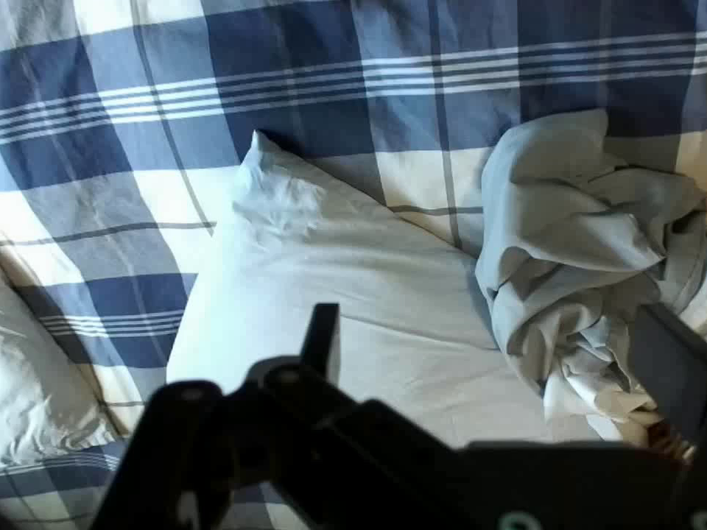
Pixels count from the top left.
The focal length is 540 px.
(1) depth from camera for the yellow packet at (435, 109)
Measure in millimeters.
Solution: I can't find the yellow packet in this picture.
